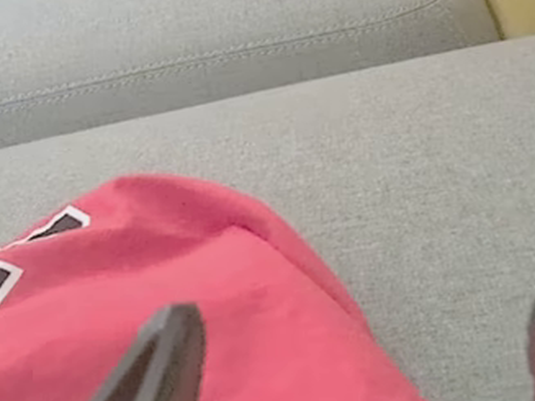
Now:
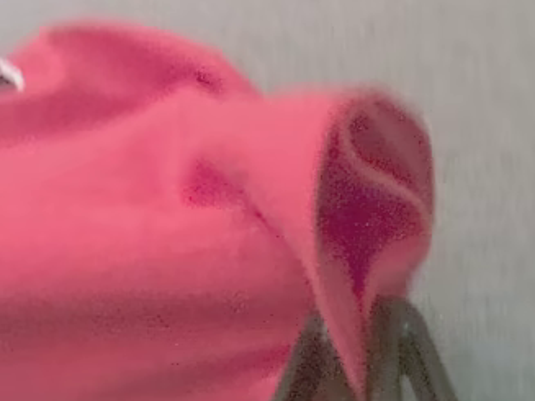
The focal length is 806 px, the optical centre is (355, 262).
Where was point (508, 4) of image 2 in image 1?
[505, 170]
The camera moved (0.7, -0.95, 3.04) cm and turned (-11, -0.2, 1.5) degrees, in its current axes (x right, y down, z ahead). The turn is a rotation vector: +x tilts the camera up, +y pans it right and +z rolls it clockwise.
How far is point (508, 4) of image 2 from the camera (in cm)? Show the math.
In image 1: (505, 170)
Lens distortion: small
Without the rotation = (505, 170) rotated by (11, 0.2, -1.5) degrees = (510, 3)
Parallax in x = 510 - 508 = 2 px, too small to triangulate
Depth: about 27.2 cm
